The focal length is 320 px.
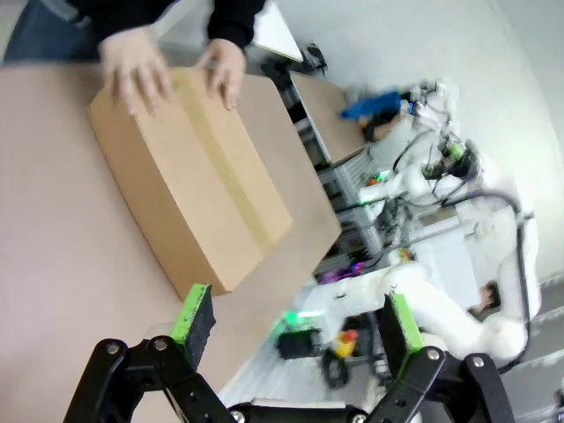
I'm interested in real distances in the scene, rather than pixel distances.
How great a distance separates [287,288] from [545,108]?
3103 millimetres

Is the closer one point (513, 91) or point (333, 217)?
point (333, 217)

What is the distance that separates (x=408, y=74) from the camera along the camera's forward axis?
105.40 inches

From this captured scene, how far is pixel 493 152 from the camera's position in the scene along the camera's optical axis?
8.284 feet

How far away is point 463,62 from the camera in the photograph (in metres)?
2.406

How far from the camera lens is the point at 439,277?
1845mm

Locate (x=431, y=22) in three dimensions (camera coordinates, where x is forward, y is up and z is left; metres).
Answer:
(2.399, 1.831, -1.413)

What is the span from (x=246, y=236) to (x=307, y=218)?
17.10 inches

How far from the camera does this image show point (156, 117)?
0.415 m

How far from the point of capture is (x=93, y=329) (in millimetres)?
345

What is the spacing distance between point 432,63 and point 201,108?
285.0 cm

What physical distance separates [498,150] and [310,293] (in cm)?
264.5

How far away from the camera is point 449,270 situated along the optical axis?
71.22 inches

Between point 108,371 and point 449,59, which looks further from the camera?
point 449,59

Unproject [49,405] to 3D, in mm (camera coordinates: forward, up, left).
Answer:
(253, -222, 272)

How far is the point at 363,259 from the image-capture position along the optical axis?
6.324 ft

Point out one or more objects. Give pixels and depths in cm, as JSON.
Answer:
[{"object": "box", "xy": [190, 181], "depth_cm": 43.7}]

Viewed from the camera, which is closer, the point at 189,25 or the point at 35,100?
the point at 35,100
